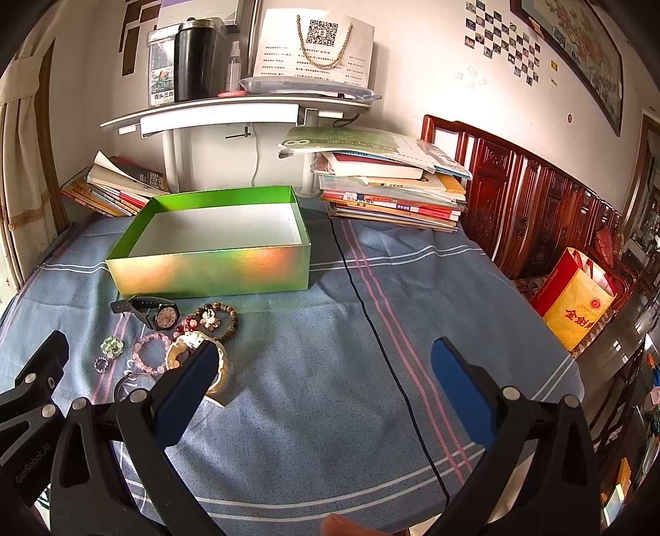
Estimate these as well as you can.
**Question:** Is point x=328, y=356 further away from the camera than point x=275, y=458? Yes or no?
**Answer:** Yes

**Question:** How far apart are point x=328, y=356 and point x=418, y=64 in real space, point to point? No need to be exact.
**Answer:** 736 millimeters

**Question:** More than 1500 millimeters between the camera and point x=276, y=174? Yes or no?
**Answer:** No

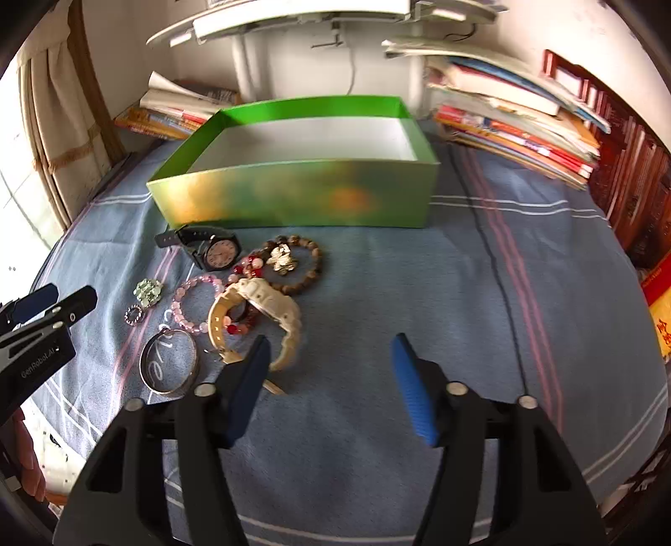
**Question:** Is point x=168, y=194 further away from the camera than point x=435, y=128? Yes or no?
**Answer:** No

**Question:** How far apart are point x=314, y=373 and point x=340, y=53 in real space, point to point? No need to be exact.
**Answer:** 572 millimeters

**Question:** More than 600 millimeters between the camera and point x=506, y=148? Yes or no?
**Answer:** No

